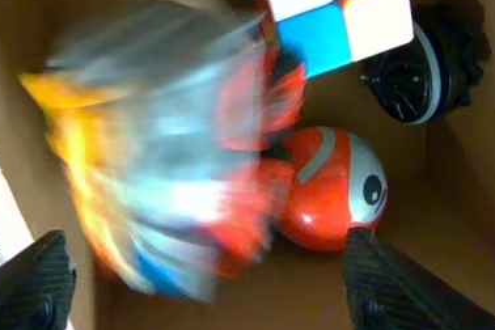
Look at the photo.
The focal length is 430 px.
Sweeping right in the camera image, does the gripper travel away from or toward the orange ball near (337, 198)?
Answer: Toward
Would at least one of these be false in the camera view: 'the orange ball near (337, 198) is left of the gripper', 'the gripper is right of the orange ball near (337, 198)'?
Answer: Yes
